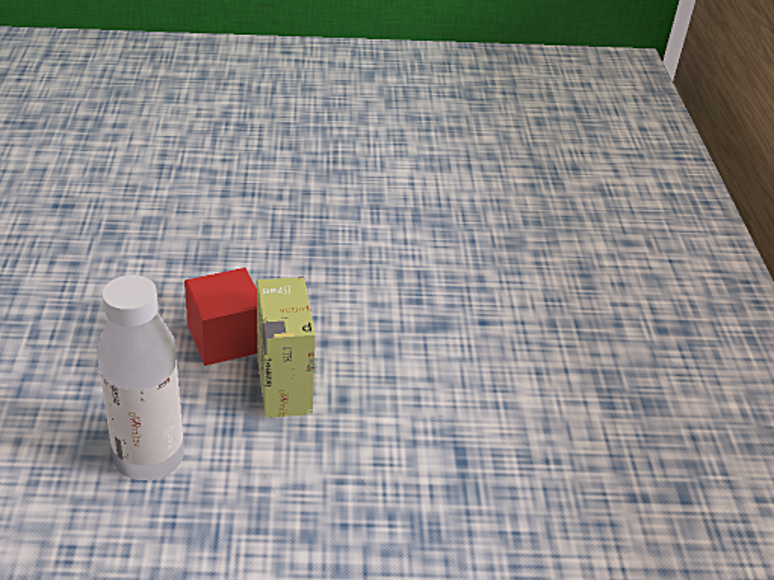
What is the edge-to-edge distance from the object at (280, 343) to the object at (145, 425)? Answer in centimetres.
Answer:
About 5.8cm
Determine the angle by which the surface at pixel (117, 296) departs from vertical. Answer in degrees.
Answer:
About 89 deg
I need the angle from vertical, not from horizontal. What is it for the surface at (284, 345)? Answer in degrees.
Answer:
About 1 deg
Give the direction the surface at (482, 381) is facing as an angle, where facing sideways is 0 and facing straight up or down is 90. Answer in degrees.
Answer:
About 90 deg
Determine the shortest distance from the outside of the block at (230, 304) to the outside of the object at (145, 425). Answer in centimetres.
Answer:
About 6.3cm
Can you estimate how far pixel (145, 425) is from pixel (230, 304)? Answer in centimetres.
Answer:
About 12.7cm
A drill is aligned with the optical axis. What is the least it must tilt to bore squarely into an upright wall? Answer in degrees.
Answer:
About 40 deg
